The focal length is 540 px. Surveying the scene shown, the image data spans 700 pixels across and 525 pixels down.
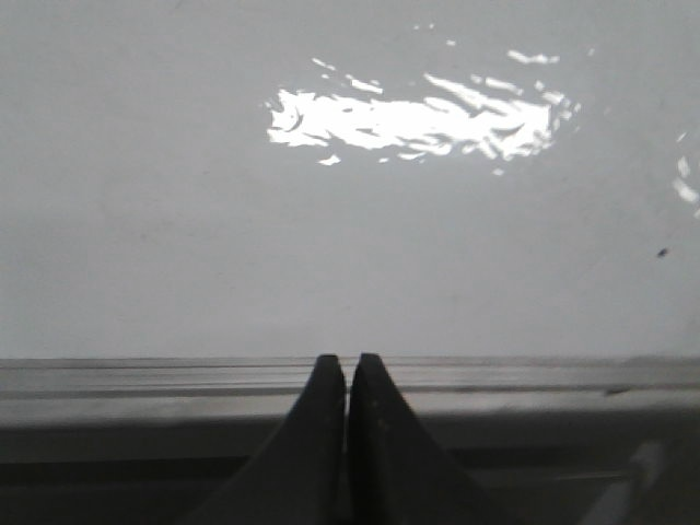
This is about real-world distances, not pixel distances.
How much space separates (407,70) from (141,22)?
4.22 inches

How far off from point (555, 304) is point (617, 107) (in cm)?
9.0

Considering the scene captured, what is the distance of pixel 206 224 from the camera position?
0.663 feet

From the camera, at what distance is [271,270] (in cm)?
20.0

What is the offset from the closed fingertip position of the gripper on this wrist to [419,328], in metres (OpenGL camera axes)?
(0.026, 0.001, -0.083)

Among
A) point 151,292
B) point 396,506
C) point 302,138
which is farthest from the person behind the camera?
point 302,138

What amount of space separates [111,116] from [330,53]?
8.9 cm

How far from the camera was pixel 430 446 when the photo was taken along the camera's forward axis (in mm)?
79

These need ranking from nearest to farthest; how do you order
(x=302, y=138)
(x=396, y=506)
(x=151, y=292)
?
(x=396, y=506) → (x=151, y=292) → (x=302, y=138)

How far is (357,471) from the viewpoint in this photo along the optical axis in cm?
9.8

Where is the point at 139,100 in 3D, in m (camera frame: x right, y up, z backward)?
(-0.081, 0.054, -0.209)

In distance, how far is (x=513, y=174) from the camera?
220mm

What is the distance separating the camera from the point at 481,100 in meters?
0.22

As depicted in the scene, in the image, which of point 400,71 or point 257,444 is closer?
point 257,444

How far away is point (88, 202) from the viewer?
0.649 feet

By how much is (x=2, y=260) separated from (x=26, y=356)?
34mm

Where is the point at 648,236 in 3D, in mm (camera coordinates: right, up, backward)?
(120, 2, -220)

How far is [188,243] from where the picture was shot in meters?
0.20

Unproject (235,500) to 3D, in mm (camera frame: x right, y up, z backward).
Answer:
(-14, -31, -64)

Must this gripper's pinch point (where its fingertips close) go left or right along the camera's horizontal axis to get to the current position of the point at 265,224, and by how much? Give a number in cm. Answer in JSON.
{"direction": "left", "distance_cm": 3.2}

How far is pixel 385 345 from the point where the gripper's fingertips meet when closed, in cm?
7.9

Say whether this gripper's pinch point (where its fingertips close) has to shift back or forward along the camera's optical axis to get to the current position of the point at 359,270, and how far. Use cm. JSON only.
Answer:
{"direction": "forward", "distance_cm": 8.8}

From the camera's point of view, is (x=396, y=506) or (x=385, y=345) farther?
(x=385, y=345)

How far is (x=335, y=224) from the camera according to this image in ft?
0.68

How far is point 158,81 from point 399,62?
0.10 meters

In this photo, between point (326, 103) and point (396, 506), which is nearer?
point (396, 506)

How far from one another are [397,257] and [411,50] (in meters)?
0.09
